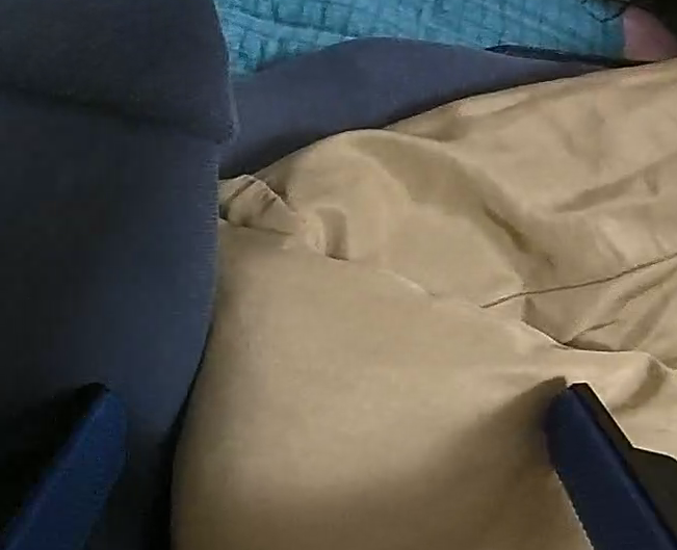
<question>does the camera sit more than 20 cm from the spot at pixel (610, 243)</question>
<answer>nope</answer>
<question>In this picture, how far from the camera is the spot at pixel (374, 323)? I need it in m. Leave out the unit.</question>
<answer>0.113</answer>
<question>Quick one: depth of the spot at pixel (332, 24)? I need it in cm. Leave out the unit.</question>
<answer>16.5</answer>
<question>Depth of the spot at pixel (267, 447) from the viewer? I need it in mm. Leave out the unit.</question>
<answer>105</answer>
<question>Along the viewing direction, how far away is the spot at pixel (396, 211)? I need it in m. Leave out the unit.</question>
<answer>0.123</answer>
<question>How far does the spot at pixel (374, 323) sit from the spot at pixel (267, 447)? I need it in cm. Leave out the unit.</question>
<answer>2.9</answer>
